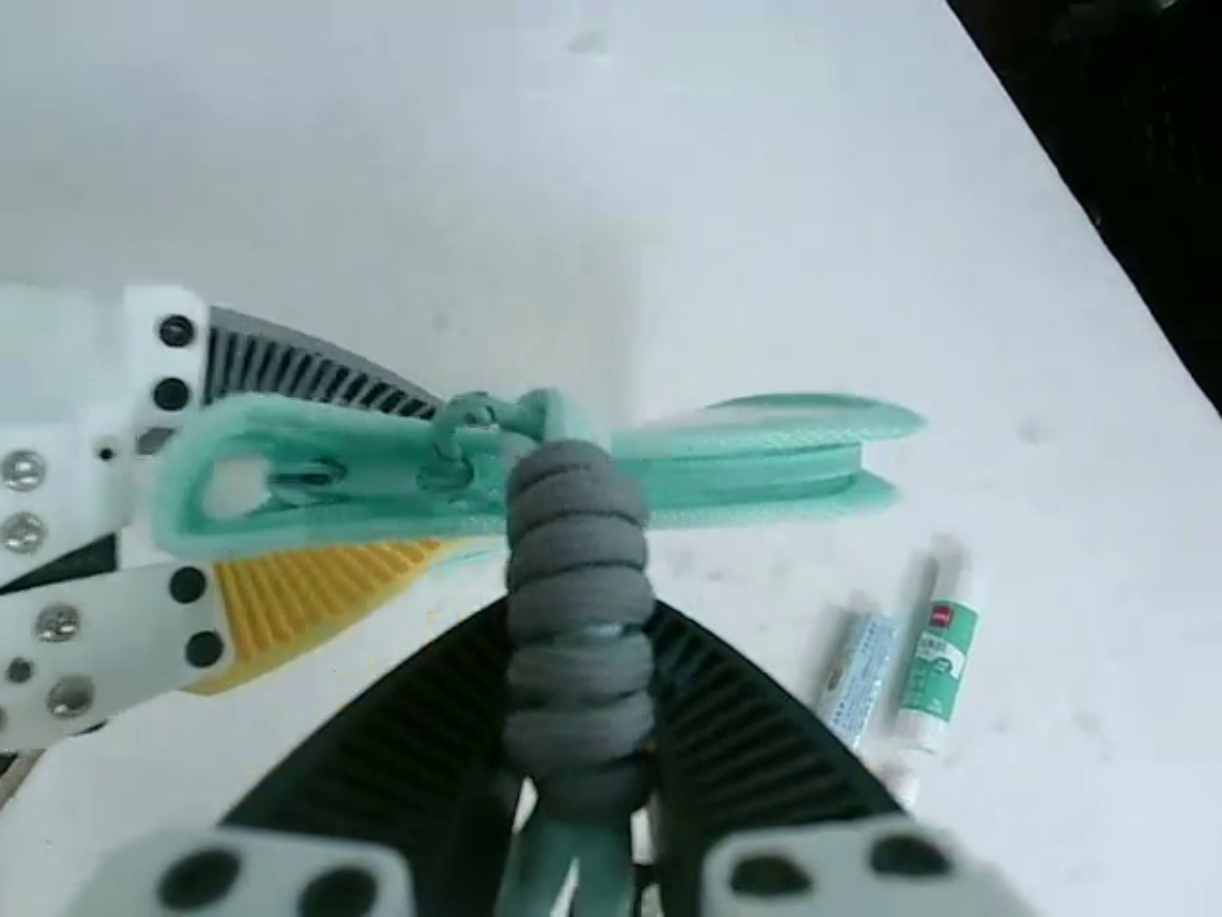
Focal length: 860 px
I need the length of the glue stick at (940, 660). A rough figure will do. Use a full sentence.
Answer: End to end, the glue stick at (940, 660) spans about 9 centimeters.
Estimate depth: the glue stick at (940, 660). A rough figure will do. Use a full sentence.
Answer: The glue stick at (940, 660) sits 36 centimeters from the camera.
